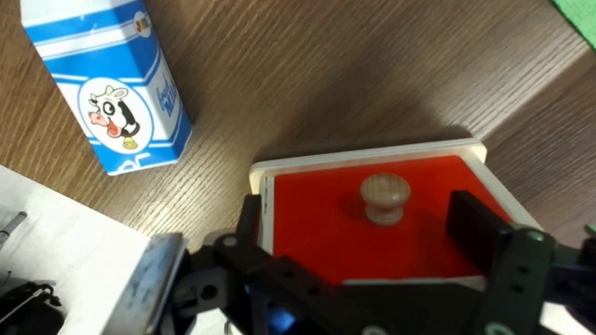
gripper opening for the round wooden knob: 2.2cm
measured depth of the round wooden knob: 16.2cm
